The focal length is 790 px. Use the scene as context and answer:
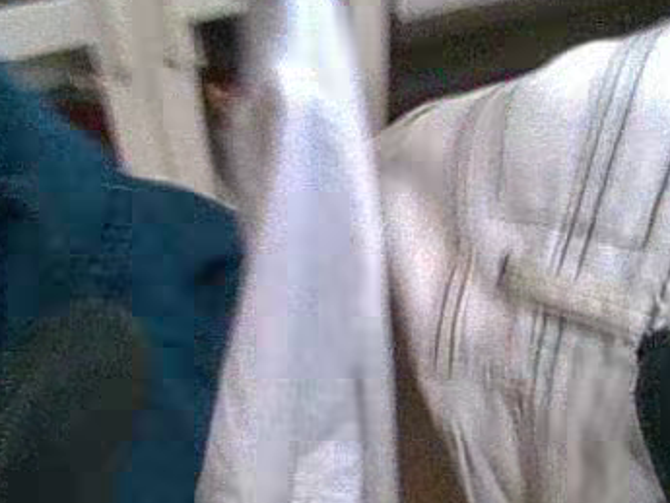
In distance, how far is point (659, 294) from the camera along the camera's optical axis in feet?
0.718

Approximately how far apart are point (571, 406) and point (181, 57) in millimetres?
915

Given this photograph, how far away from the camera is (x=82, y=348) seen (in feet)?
0.280

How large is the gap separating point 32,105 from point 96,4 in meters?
0.824

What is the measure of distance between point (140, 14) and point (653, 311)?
0.919 meters

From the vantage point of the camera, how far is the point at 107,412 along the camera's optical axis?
88 millimetres

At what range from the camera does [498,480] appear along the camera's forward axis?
0.898 feet

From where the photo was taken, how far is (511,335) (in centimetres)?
26.2

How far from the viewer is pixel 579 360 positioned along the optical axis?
22.5 cm

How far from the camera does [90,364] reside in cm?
8.5

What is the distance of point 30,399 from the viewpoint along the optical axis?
0.238 feet

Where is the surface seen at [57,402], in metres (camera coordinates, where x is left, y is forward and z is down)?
(0.027, 0.076, 0.015)

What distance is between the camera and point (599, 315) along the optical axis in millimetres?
226

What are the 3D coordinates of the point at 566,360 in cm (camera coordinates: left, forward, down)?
(-6.6, 22.7, 3.2)

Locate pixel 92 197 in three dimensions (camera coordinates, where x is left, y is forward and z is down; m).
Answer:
(0.072, 0.234, -0.016)
